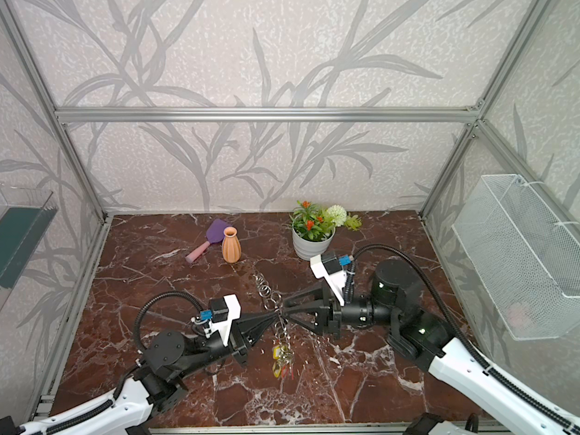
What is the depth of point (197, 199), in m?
1.23
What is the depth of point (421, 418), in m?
0.69
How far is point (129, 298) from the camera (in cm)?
101.6
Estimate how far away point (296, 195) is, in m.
1.22
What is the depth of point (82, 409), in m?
0.50
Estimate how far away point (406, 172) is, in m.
1.15
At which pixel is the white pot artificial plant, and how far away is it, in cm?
(313, 228), 98.8 cm
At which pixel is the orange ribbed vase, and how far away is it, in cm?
(231, 249), 103.4 cm
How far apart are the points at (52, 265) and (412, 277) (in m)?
0.94
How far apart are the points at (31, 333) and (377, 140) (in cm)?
112.8
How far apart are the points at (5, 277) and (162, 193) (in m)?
0.66
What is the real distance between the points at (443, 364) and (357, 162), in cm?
76.9
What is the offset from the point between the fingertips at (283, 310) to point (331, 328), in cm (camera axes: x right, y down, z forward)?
7.6, 2.2, -4.8
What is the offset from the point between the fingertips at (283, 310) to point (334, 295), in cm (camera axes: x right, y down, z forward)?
8.1, -3.5, -4.8
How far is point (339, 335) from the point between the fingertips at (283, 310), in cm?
10.7
